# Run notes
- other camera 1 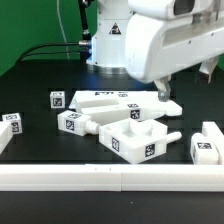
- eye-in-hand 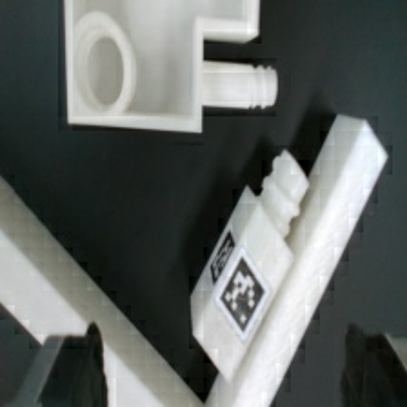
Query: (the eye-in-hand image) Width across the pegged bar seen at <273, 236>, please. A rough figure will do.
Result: roughly 46 mm
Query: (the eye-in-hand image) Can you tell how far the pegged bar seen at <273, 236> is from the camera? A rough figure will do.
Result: roughly 172 mm
